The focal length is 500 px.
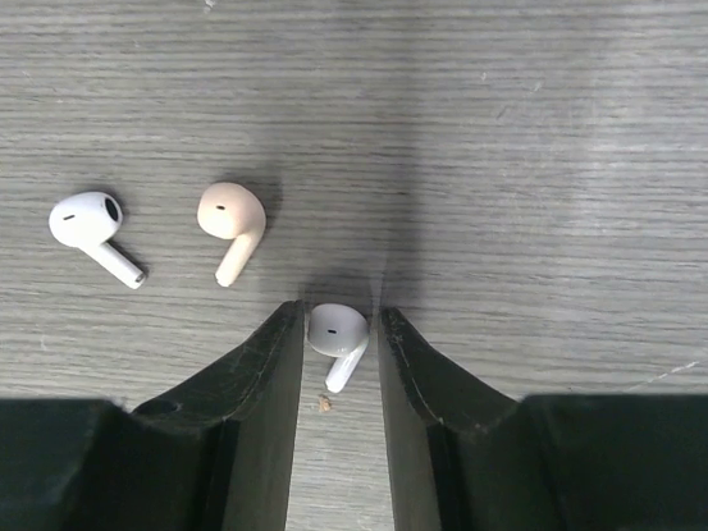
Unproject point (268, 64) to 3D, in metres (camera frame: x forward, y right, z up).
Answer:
(0.125, -0.022, 0.050)

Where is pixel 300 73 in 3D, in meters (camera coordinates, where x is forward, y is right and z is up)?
(0.125, -0.014, 0.048)

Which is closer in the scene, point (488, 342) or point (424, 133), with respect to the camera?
point (424, 133)

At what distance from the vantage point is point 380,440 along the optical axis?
6.63 inches

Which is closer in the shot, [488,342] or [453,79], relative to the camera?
[453,79]

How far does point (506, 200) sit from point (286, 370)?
7.2 cm

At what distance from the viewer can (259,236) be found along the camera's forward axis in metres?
0.138

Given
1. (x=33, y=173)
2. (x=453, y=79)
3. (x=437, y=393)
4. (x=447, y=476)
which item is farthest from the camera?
(x=33, y=173)

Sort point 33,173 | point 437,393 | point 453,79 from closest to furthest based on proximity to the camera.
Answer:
point 437,393 < point 453,79 < point 33,173

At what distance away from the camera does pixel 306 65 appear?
12.4 centimetres

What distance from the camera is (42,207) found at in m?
0.147

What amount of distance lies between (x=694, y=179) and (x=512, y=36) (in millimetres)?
59

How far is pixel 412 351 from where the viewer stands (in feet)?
0.341

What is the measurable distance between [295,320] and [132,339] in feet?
0.220

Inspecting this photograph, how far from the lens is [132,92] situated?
13.1cm

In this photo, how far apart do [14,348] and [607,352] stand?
19.2cm

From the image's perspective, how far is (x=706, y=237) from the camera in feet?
0.429

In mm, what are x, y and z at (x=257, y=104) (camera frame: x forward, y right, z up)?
(129, -25, 42)

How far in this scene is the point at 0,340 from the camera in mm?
168

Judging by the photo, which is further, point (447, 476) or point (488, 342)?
point (488, 342)

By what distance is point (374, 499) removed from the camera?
179 millimetres

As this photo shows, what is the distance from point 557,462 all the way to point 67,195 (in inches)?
5.99

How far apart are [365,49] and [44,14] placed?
8.3cm
